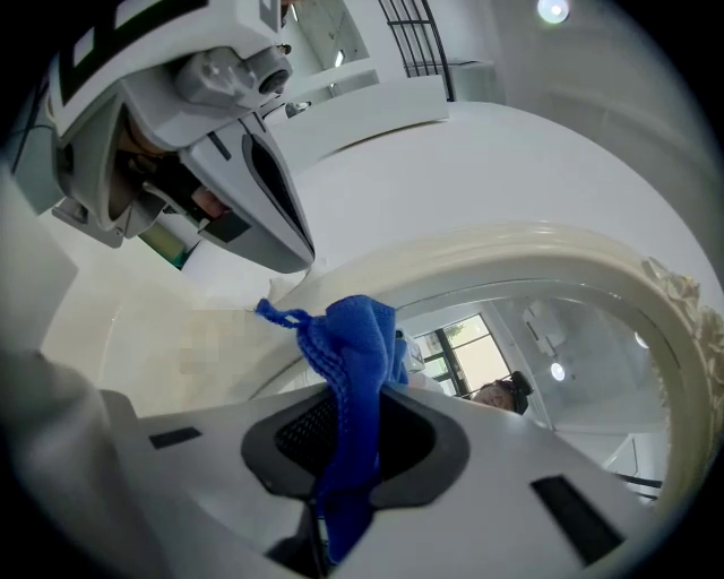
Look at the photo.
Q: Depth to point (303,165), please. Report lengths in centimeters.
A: 72.5 centimeters
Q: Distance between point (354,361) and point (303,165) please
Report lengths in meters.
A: 0.979 meters
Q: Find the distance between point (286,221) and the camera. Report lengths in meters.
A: 0.088 meters
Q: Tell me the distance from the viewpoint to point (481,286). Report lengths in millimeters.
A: 127 millimeters
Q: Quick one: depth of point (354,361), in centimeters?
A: 8.6 centimeters
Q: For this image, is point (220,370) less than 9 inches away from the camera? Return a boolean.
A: true
